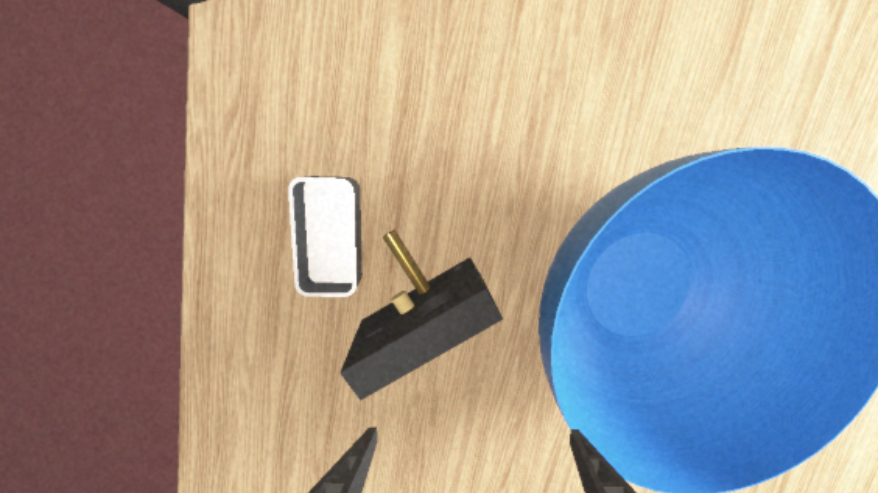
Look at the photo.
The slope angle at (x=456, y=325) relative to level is 0°.
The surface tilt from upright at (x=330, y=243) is 90°.
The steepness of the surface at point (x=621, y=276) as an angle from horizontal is 0°.
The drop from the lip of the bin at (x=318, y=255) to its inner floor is 28mm.
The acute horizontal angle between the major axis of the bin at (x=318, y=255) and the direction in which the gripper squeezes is 88°.
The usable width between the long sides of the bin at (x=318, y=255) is 38mm.
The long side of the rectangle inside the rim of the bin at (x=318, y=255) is 79mm.
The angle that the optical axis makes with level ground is 79°.
